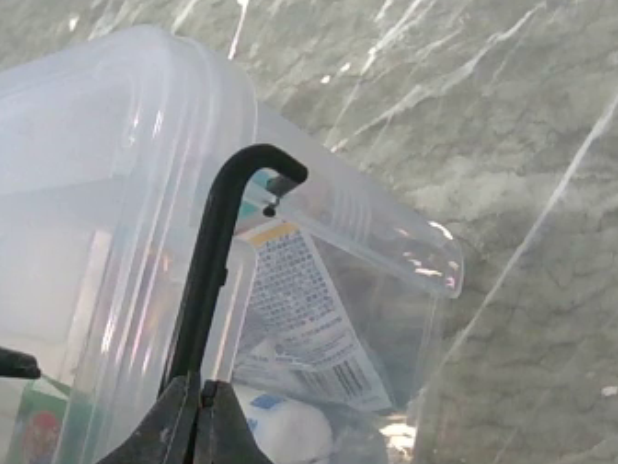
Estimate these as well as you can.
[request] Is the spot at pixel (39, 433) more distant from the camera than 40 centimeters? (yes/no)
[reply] no
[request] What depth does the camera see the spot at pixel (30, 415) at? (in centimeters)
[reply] 18.3 centimeters, roughly.
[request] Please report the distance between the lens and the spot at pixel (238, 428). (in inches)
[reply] I'd say 4.5 inches.
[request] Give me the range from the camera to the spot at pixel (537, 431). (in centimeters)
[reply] Somewhere near 23.5 centimeters.
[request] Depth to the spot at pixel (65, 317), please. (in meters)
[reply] Somewhere near 0.182 meters.
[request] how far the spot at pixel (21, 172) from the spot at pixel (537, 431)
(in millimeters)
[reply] ~164 millimeters
